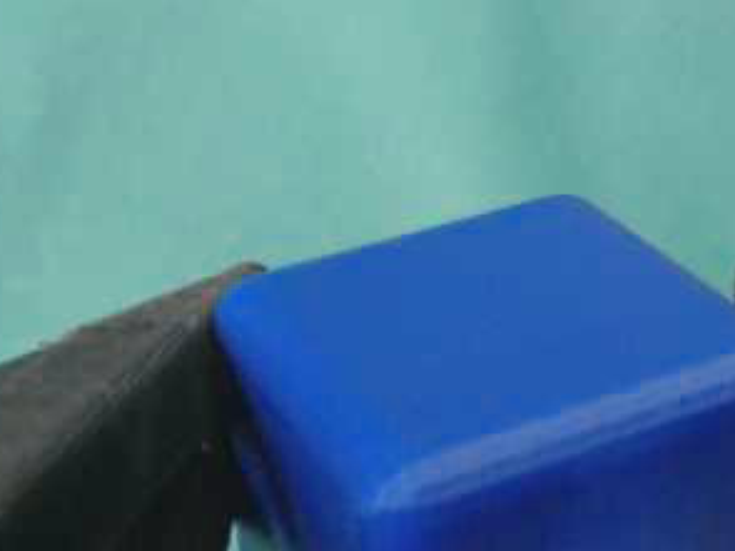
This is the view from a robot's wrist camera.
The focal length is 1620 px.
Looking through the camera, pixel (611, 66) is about 0.43 meters away.
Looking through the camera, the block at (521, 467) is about 0.12 meters away.
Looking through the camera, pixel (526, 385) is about 0.12 meters away.
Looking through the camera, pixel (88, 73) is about 0.42 meters away.
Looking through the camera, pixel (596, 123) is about 0.43 meters away.
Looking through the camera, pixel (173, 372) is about 0.12 meters away.
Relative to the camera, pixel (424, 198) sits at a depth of 0.42 meters.
